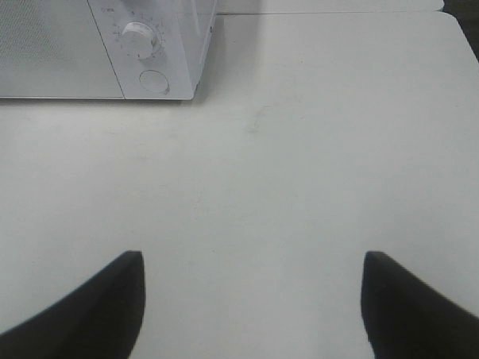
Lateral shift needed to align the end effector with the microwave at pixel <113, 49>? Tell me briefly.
15.6 centimeters left, approximately.
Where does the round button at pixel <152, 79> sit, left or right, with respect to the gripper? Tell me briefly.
The answer is left.
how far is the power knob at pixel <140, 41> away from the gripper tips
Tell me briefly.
Roughly 38.7 centimeters.
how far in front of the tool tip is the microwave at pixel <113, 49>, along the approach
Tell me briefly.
The microwave at pixel <113, 49> is 39.4 centimeters ahead.
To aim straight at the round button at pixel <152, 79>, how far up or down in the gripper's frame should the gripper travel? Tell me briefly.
Approximately 0.7 centimeters up.
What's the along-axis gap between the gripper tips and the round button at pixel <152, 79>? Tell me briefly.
Roughly 41.2 centimeters.
